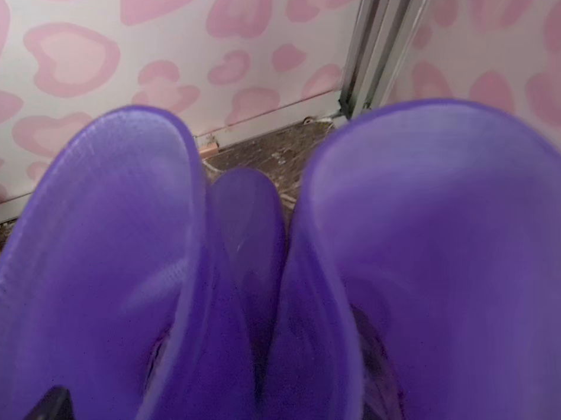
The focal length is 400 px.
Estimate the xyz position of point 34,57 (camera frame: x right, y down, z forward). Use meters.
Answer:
(-0.177, -0.103, 0.252)

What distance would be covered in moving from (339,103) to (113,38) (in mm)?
246

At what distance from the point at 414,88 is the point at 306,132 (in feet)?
0.325

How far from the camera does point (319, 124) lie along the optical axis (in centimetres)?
40.1

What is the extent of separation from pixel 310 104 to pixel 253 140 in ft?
0.248

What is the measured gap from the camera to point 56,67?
0.876ft

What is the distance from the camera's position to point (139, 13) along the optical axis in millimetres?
259

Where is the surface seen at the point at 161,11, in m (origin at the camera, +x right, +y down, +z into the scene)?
(-0.085, -0.132, 0.264)

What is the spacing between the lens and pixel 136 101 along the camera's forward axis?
33.4 cm

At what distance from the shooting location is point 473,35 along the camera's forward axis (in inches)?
11.49

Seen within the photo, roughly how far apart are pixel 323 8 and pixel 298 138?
113 millimetres

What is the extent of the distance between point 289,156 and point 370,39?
0.381 ft

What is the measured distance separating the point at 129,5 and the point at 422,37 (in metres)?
0.231

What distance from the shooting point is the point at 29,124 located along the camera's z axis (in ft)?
1.003

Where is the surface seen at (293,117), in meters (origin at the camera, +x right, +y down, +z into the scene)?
(0.011, -0.091, 0.422)

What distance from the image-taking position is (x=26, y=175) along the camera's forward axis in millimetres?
364

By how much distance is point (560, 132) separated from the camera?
260mm

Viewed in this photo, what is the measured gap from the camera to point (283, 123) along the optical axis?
0.420 metres
